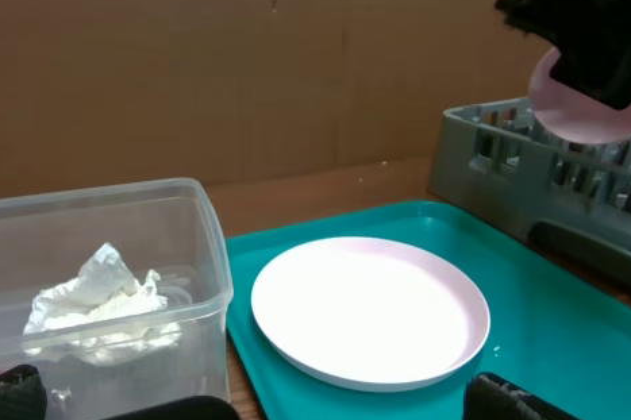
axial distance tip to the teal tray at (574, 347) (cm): 18.5
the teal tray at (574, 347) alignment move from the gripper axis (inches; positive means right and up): (9.4, -5.8)
